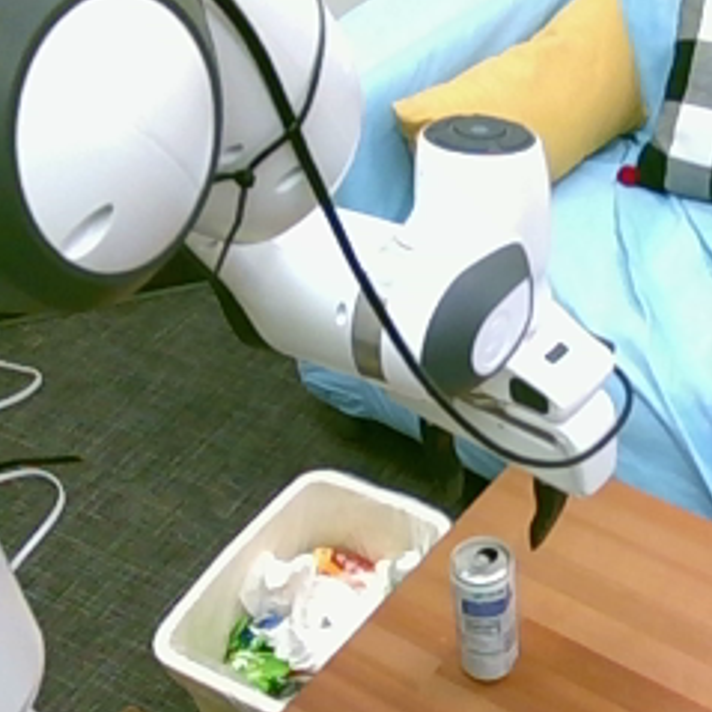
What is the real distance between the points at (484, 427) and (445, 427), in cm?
5.5
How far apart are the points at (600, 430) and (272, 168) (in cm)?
39.2
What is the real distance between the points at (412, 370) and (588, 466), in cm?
18.2
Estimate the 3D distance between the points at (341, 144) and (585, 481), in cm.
38.7
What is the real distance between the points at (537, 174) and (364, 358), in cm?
15.5
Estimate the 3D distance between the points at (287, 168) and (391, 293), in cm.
20.4
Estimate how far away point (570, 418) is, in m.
0.79
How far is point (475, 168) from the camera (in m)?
0.68
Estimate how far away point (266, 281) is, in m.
0.69
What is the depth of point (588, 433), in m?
0.80
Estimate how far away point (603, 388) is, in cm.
81.2
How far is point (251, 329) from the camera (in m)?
0.72
